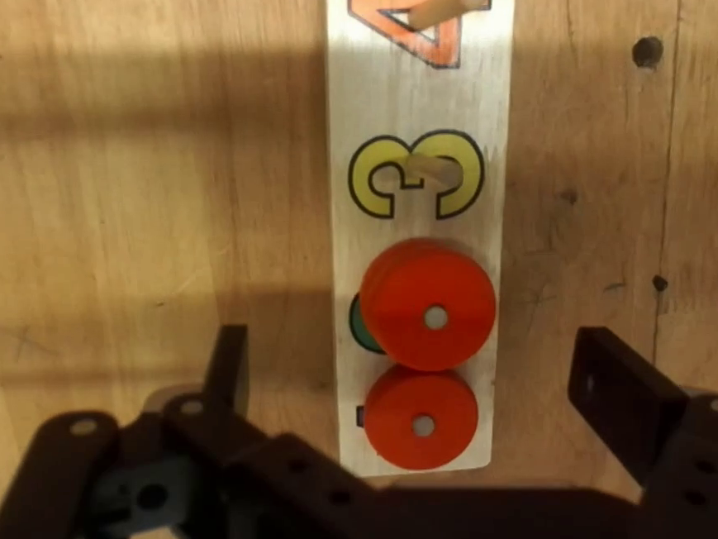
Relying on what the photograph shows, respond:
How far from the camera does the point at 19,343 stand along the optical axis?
19.1cm

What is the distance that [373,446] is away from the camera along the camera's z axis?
0.653ft

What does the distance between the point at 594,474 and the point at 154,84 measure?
209mm

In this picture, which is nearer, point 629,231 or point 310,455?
point 310,455

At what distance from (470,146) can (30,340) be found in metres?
0.16

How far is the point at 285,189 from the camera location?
0.19 meters

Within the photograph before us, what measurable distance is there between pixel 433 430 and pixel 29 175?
150 mm

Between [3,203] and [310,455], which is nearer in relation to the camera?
[310,455]

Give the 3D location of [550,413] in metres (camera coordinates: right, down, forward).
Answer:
(0.069, 0.052, 0.229)

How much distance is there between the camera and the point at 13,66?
0.17 metres

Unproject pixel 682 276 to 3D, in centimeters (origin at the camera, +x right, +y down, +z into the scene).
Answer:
(11.0, 0.2, 22.1)

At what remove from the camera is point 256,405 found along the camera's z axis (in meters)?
0.21

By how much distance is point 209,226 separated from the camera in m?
0.19

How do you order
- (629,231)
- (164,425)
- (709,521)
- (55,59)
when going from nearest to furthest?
(709,521) < (164,425) < (55,59) < (629,231)

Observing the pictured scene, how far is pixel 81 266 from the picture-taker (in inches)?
7.38

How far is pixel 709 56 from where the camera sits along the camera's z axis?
0.659ft

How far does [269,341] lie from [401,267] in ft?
0.19

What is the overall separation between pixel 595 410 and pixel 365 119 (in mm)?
103

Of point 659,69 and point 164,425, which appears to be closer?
point 164,425

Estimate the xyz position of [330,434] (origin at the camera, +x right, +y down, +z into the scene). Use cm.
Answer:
(-1.1, 5.9, 21.8)

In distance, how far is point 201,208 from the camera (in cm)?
18.8

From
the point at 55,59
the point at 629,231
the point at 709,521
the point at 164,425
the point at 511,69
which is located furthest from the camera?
the point at 629,231

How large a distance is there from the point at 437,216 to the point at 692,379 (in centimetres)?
11.7
